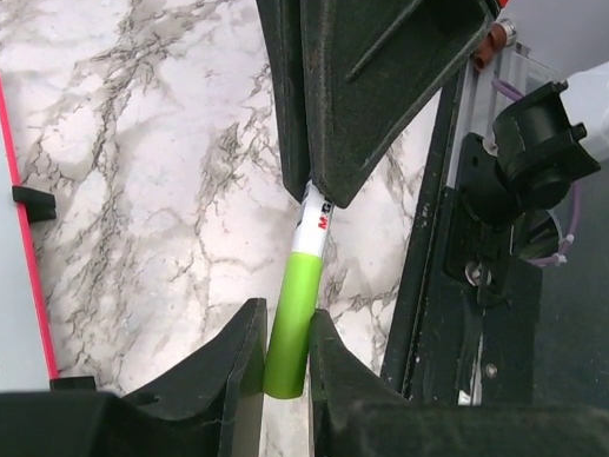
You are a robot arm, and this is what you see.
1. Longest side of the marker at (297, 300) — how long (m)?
Approx. 0.063 m
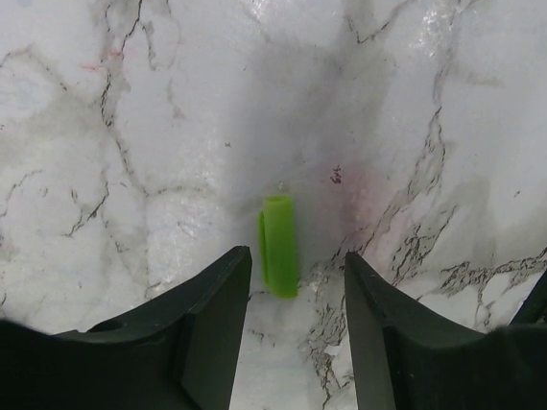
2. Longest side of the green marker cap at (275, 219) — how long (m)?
Approx. 0.042 m
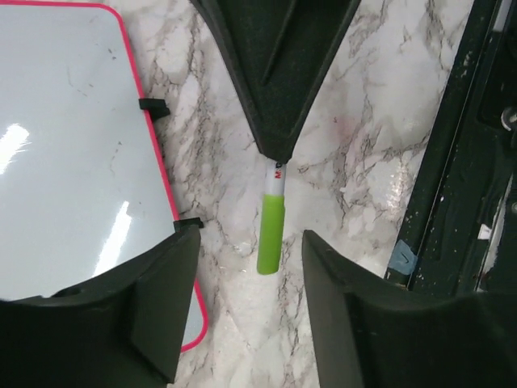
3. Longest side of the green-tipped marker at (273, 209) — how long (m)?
Approx. 0.057 m
